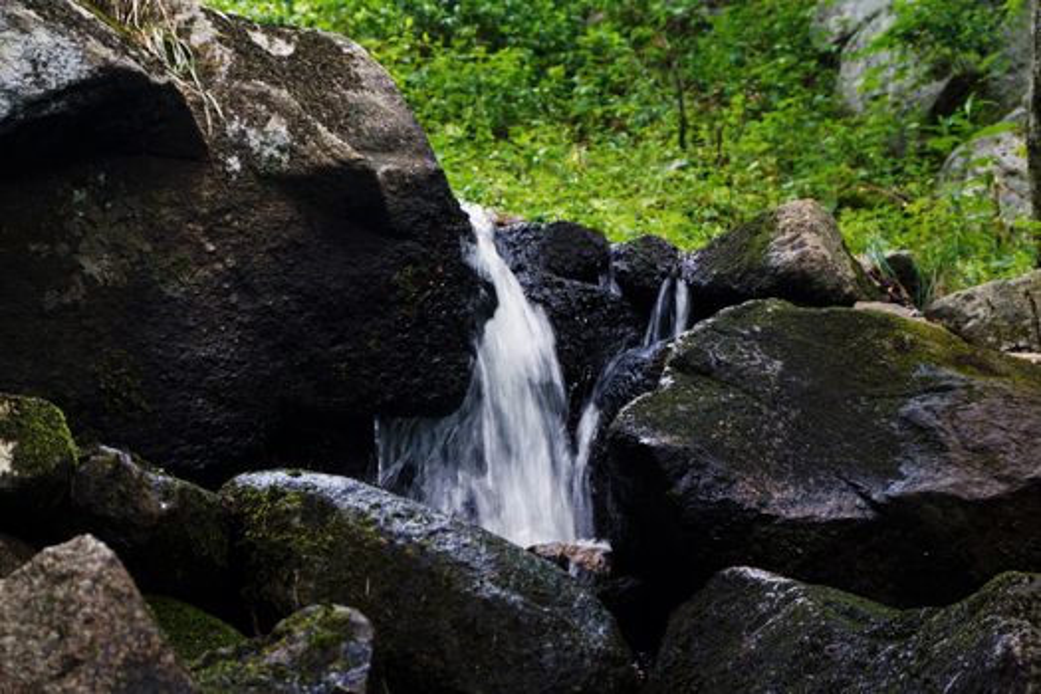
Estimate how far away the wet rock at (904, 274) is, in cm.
836.7
